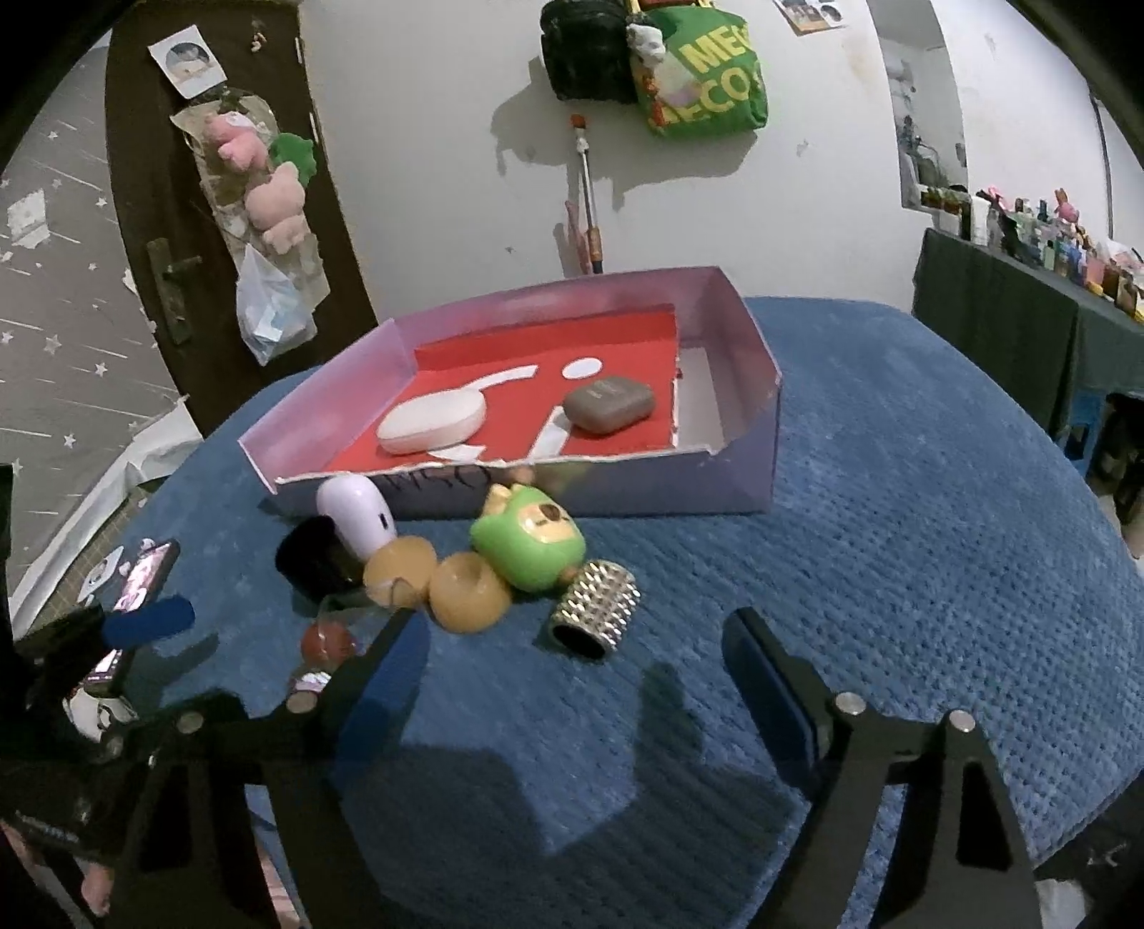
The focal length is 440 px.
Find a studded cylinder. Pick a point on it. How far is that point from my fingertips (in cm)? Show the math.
Where the fingertips would meet: pixel (577, 617), depth ~ 12.9 cm
Studded cylinder: pixel (595, 608), depth ~ 14.7 cm
Ahead = object depth - fingertip depth = 14.7 - 12.9 = 1.8 cm
Right of the fingertips ~ 0.7 cm
Down from the fingertips ~ 0.2 cm
Straight-line distance = sqrt(ahead**2 + right**2 + down**2) = sqrt(1.8**2 + 0.7**2 + 0.2**2) = 1.9 cm
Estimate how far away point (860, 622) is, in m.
0.14
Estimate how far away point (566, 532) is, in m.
0.17
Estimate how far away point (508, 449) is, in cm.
27.3
